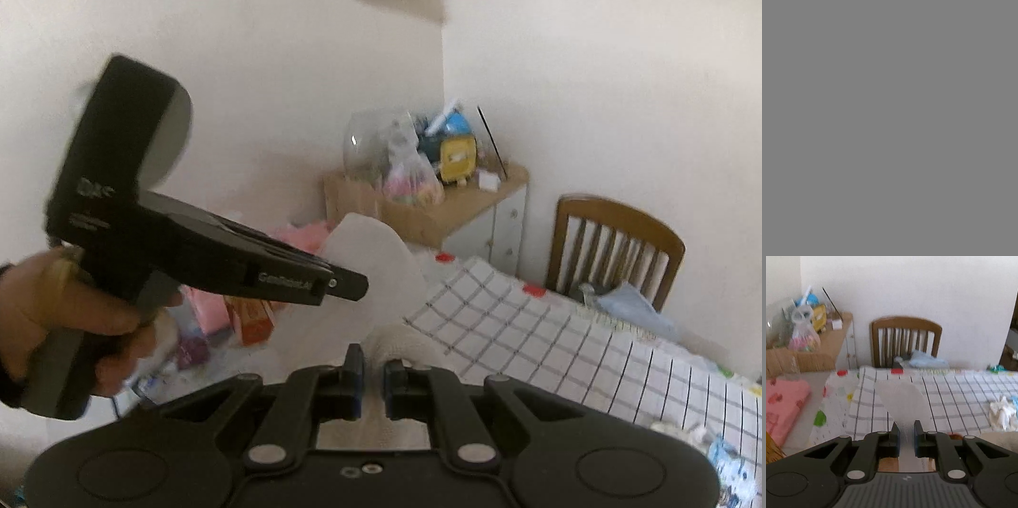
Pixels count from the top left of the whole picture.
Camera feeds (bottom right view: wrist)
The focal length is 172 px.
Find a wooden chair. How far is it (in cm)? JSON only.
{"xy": [906, 338], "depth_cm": 113.6}
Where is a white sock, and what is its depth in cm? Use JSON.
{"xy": [904, 400], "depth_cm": 15.4}
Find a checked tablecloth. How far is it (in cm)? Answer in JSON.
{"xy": [977, 391], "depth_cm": 51.9}
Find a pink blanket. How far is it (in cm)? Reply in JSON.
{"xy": [777, 404], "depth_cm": 38.3}
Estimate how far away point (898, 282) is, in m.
0.946
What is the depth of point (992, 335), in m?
1.272
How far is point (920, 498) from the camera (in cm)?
4.6
